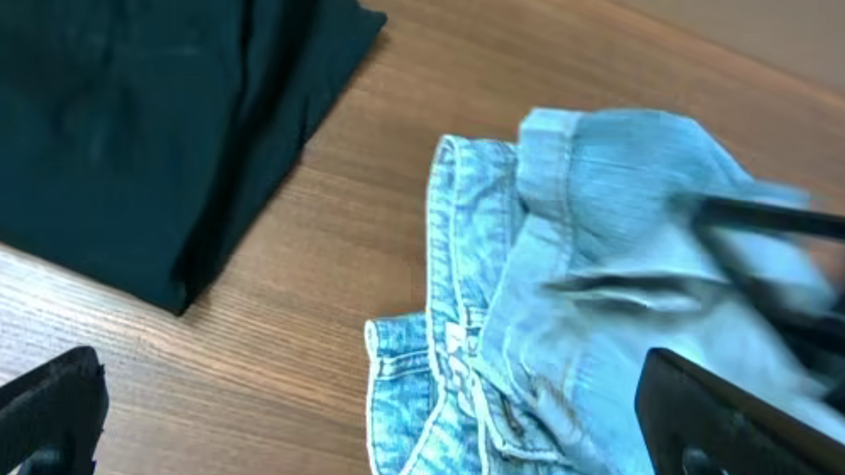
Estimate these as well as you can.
Robot, is the black garment near 97,58 under 20 inches from your finger tips? Write 1 for yes and 0 for no.
1
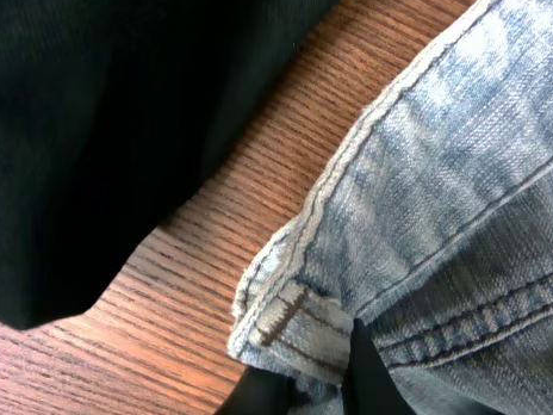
Robot, is the denim near 492,234 under 3 inches from your finger tips? Write 1 for yes and 0 for no.
1
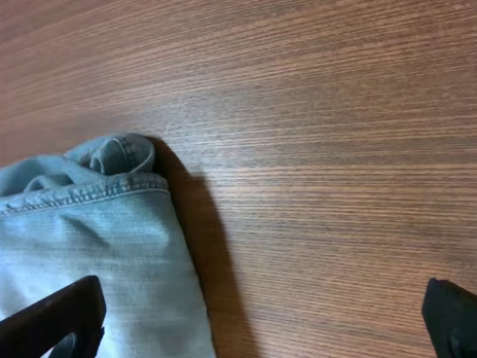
Robot, is the denim under 15 inches from your finger tips? Write 1 for yes and 0 for no.
1
